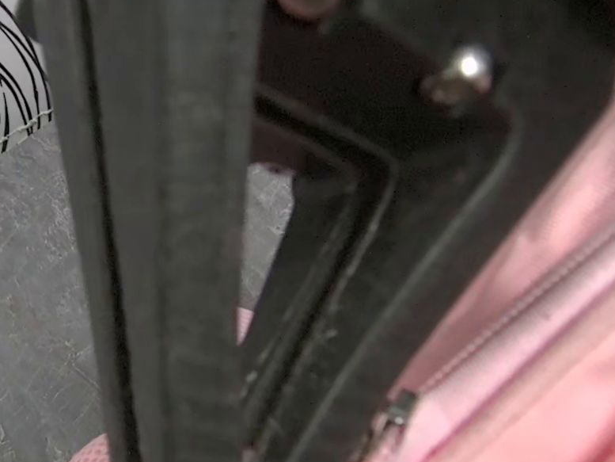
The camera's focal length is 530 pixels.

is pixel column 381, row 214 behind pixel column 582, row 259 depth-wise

No.

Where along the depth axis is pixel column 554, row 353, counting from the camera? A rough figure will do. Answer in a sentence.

It's roughly 10 cm from the lens.

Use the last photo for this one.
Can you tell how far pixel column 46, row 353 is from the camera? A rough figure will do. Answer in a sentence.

It's roughly 32 cm from the lens.

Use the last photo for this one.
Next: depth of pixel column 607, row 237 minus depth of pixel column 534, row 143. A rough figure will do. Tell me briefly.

3 cm behind.

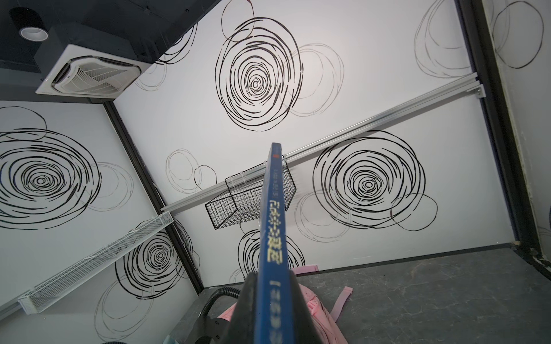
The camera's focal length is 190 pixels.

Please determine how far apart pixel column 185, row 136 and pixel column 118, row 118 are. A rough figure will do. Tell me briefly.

Around 37 cm, point to point.

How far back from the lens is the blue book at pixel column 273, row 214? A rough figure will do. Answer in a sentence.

That's 10 cm.

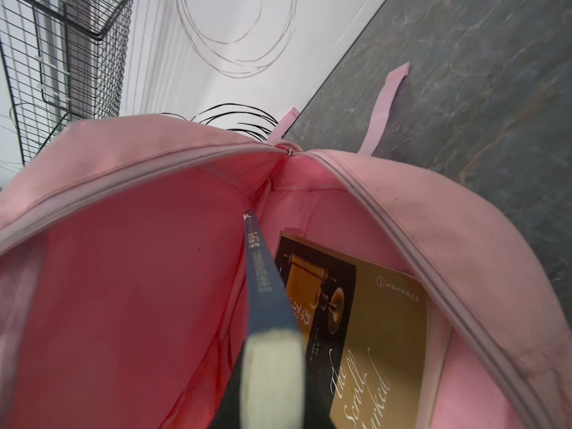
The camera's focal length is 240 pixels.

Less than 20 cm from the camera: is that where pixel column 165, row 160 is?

Yes.

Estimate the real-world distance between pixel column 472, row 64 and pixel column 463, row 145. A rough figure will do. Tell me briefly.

7 cm or so.

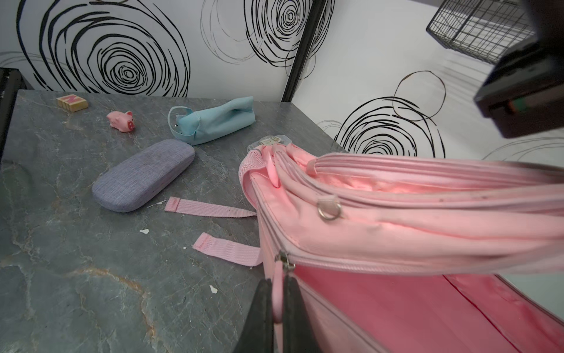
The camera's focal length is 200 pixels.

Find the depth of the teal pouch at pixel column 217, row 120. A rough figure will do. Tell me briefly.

Looks like 41 cm.

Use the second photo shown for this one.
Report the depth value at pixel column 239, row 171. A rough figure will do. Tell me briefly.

Depth: 77 cm.

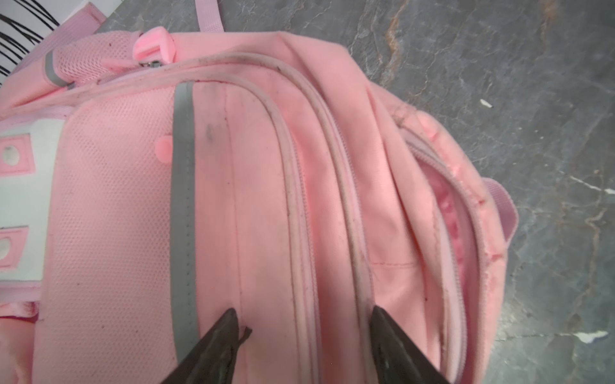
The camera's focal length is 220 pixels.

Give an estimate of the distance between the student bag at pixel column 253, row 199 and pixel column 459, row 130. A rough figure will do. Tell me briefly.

roughly 16 cm

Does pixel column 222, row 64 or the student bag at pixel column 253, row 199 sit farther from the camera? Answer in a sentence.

Pixel column 222, row 64 is the more distant one.

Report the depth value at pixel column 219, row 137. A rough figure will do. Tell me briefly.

Somewhere near 11 cm.

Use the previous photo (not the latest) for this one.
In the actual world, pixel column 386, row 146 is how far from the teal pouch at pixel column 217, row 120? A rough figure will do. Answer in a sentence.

I'd say 49 cm.

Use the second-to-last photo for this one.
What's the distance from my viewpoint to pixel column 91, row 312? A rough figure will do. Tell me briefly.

Around 19 cm.

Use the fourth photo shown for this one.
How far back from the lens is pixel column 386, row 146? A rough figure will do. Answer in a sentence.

The camera is 59 cm from pixel column 386, row 146.

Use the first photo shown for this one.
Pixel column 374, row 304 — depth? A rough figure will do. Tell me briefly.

Roughly 7 cm from the viewpoint.

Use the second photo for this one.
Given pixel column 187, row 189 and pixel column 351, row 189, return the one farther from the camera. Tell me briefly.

pixel column 187, row 189

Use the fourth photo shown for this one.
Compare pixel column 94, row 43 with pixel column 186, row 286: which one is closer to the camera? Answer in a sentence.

Pixel column 186, row 286 is closest.

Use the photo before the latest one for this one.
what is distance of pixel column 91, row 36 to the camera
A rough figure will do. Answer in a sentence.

I'd estimate 42 cm.

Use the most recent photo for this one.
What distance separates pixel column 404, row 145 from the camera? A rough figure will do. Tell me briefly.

Looks like 10 cm.

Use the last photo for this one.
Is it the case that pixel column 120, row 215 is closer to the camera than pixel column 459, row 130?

Yes.

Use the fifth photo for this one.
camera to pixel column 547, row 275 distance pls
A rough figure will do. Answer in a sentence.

Pixel column 547, row 275 sits about 14 cm away.

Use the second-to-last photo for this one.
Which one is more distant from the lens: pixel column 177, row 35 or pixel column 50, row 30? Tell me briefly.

Farther: pixel column 177, row 35

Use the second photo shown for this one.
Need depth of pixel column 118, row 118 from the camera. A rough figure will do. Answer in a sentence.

I'd say 90 cm.

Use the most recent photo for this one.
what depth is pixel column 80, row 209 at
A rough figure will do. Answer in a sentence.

I'd estimate 12 cm.

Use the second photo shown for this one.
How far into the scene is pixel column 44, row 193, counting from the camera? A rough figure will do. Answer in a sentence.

I'd estimate 64 cm.

